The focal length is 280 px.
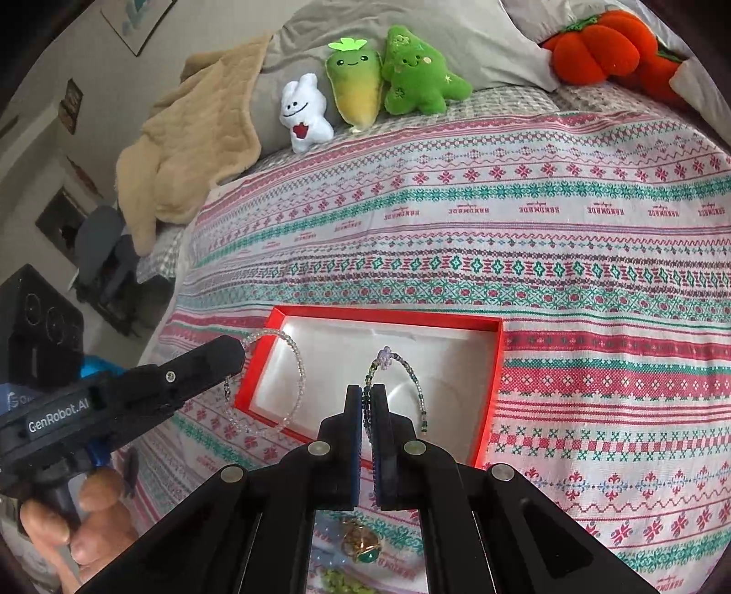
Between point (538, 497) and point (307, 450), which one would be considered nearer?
point (538, 497)

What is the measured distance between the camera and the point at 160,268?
2.647ft

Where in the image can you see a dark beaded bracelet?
(418,388)

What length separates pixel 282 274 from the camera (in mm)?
315

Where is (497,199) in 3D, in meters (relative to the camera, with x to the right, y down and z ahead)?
(0.126, -0.118, 0.233)

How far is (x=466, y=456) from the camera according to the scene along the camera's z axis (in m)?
0.12

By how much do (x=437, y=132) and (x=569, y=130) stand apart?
0.17 metres

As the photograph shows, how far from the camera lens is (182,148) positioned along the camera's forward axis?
0.66 m

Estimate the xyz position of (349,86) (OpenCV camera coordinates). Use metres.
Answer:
(-0.034, -0.440, 0.389)

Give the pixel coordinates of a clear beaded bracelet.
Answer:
(301, 379)

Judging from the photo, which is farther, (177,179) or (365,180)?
(177,179)

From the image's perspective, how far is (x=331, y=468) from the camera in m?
0.07

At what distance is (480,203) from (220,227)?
1.596 ft

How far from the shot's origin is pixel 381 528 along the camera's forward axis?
0.15 meters

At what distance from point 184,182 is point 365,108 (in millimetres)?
644

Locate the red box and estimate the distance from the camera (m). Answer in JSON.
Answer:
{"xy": [495, 365], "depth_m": 0.126}

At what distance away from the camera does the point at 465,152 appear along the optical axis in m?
0.26

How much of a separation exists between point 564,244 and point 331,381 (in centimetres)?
21.9

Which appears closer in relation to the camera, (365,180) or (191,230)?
(365,180)

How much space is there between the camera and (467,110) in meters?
0.35

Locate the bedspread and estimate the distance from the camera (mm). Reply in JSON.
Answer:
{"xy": [548, 228], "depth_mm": 201}
